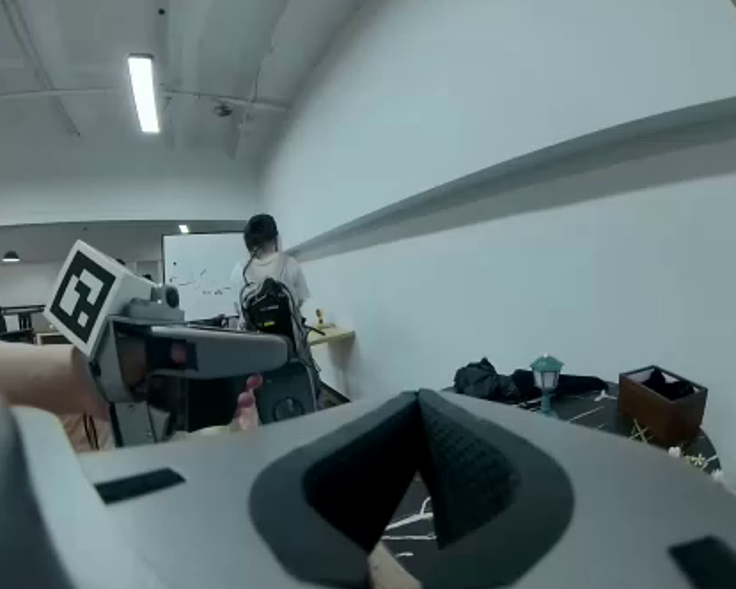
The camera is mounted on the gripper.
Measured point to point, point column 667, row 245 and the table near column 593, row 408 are 0.51 meters apart.
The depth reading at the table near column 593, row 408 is 0.55 meters.
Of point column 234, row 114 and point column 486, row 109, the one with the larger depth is point column 234, row 114.
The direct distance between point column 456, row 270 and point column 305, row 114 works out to 2.12 meters.
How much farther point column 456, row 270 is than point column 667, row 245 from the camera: 0.70 meters.
